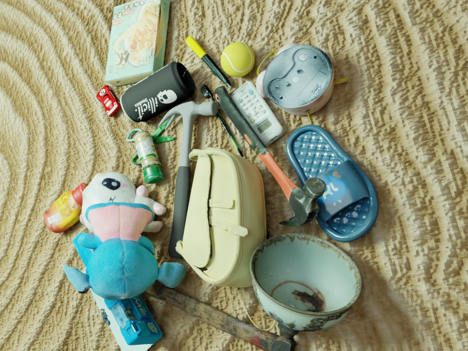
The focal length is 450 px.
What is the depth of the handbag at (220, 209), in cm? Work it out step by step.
Edge pixels: (234, 153), (215, 285)
True size ≈ 22.8 cm
Apparent size = sqrt((234 - 215)^2 + (285 - 153)^2) = 133 px
Depth = focal length * true size / apparent size = 450 * 22.8 / 133 = 77.1 cm
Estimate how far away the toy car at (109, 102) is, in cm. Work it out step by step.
Edge pixels: (101, 89), (116, 112)
True size ≈ 6.5 cm
Apparent size = sqrt((116 - 101)^2 + (112 - 89)^2) = 27 px
Depth = focal length * true size / apparent size = 450 * 6.5 / 27 = 108.3 cm
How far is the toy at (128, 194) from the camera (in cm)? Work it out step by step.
Edge pixels: (81, 208), (166, 208)
True size ≈ 17.5 cm
Apparent size = 166 - 81 = 85 px
Depth = focal length * true size / apparent size = 450 * 17.5 / 85 = 92.6 cm
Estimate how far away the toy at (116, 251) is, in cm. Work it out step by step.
Edge pixels: (62, 267), (185, 267)
True size ≈ 22.3 cm
Apparent size = 185 - 62 = 123 px
Depth = focal length * true size / apparent size = 450 * 22.3 / 123 = 81.6 cm
